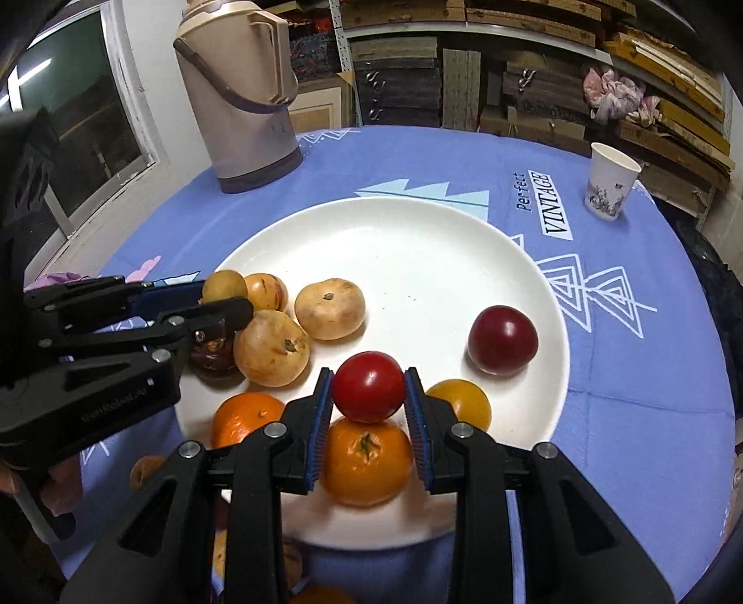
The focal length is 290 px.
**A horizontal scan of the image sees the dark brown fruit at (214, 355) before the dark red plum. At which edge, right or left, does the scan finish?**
right

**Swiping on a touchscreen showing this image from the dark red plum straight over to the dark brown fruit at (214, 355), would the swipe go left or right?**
left

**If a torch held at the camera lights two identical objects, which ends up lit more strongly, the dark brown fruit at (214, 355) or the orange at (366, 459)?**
the orange

